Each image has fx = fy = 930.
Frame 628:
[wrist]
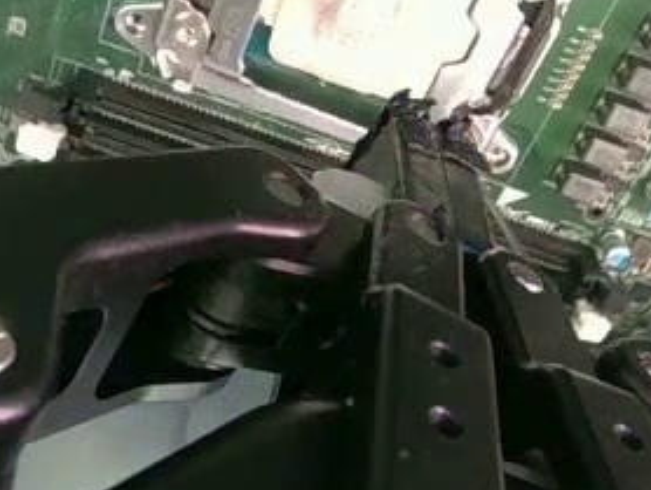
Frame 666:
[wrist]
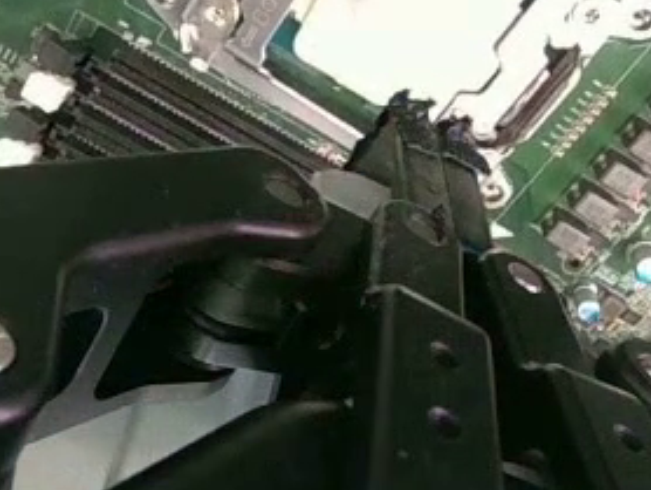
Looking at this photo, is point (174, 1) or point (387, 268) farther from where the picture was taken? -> point (174, 1)
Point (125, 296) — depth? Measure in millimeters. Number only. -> 95
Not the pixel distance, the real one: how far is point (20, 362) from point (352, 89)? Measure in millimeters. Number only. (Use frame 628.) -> 155
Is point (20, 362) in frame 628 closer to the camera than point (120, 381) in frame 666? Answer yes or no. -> Yes
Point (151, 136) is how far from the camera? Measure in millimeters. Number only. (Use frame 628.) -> 230
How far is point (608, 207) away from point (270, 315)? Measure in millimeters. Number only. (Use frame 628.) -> 154
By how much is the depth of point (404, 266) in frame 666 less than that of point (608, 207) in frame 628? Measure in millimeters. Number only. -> 128
